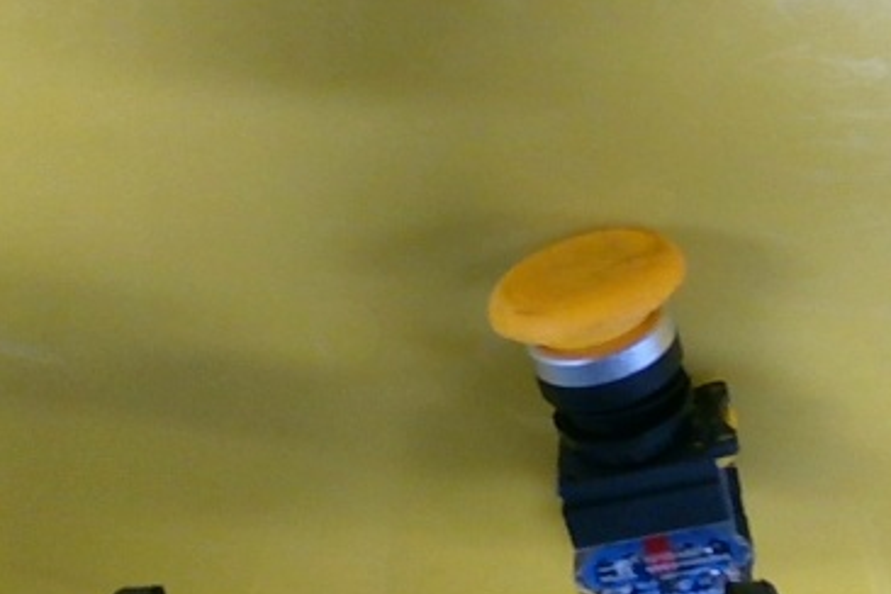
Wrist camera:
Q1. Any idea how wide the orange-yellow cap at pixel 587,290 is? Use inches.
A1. 1.4 in

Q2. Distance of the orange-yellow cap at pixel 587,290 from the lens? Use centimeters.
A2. 17.2 cm

